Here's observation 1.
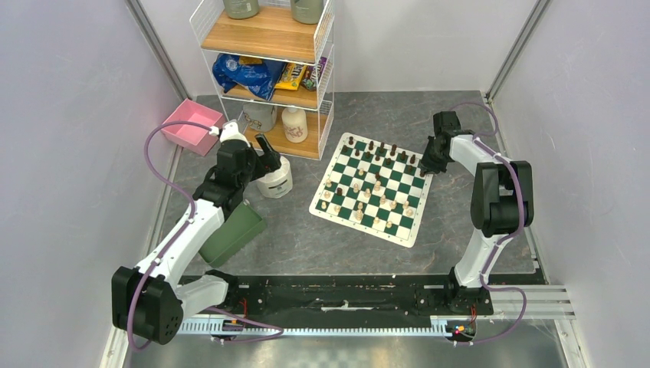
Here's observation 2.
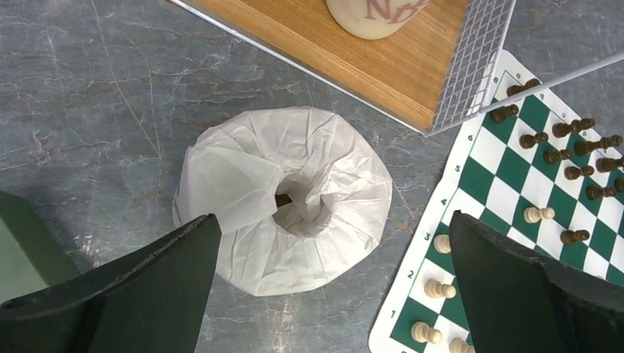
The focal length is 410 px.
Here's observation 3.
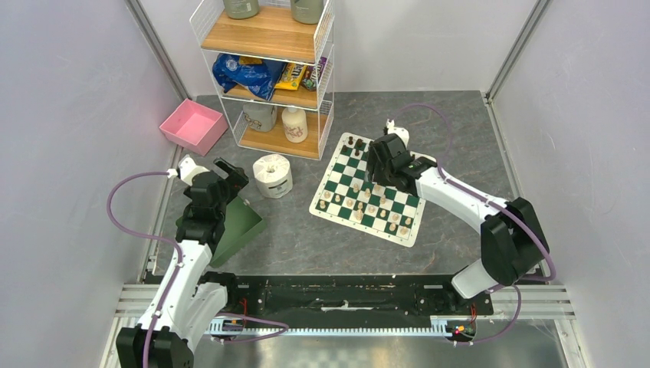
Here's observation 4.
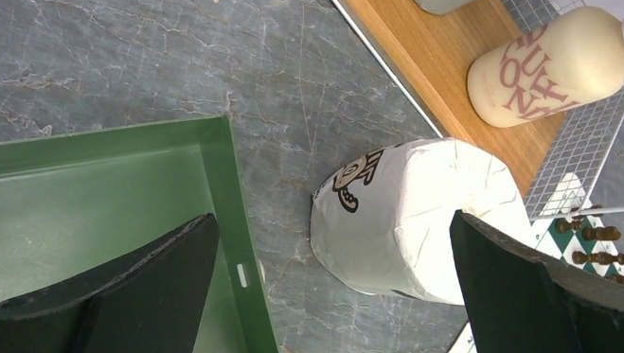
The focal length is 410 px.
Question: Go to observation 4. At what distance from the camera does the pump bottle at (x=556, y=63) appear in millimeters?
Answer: Maybe 309 millimetres.

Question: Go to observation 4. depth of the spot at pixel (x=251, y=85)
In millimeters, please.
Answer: Roughly 306 millimetres.

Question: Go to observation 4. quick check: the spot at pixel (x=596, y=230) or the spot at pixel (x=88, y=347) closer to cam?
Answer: The closer one is the spot at pixel (x=88, y=347).

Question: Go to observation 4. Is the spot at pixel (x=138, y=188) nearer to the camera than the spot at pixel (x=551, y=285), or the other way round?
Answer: That's the spot at pixel (x=551, y=285).

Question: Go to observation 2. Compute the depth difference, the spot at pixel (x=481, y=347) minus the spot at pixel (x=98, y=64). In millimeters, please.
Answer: Something like -177 millimetres.

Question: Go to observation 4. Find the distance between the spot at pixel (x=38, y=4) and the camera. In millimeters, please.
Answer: Depth: 252 millimetres.

